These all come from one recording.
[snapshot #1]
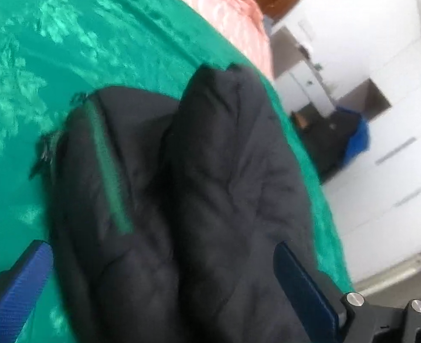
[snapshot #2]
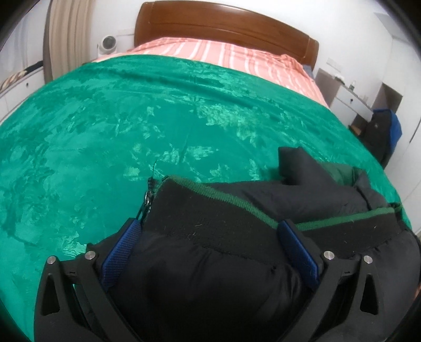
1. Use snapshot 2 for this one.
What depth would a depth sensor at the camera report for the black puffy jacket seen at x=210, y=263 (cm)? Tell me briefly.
Looks like 8.5 centimeters.
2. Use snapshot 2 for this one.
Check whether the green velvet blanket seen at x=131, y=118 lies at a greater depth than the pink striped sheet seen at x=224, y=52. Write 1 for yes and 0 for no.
0
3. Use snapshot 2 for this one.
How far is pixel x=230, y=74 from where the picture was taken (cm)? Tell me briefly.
Estimated at 63.8 centimeters.
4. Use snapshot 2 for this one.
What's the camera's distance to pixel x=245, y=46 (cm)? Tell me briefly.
About 114.7 centimeters from the camera.
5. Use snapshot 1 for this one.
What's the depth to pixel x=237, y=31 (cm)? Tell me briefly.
Roughly 138.7 centimeters from the viewpoint.
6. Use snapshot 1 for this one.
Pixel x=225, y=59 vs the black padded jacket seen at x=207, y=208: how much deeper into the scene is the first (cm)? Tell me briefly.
It's 69.6 centimeters farther away.
